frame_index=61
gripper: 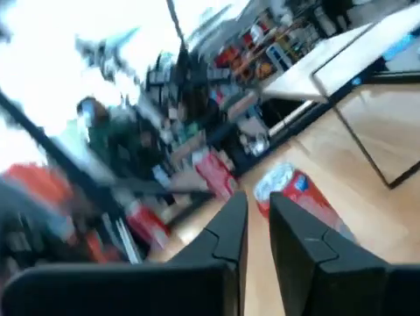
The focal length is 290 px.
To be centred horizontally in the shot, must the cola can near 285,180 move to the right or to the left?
left
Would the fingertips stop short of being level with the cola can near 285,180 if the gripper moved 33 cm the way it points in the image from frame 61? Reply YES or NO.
NO
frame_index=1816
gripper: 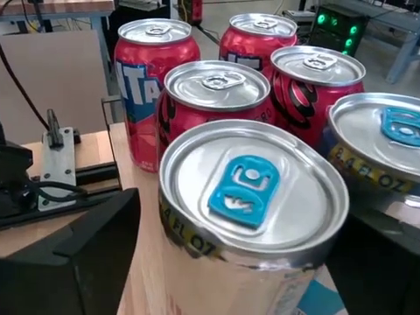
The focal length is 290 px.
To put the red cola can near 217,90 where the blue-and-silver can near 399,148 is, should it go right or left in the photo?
right
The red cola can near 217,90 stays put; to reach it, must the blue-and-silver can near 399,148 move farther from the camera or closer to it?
farther
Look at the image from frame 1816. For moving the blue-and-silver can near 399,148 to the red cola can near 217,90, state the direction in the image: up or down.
up
